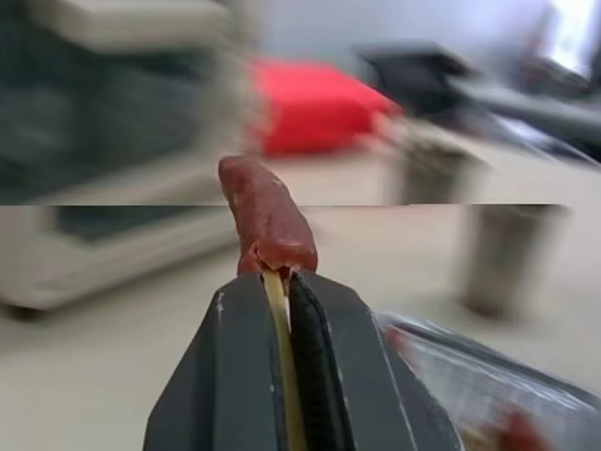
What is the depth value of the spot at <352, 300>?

8.1 centimeters.

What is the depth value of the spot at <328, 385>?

6.7 centimeters.

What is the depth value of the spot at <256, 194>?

13.3 centimeters.

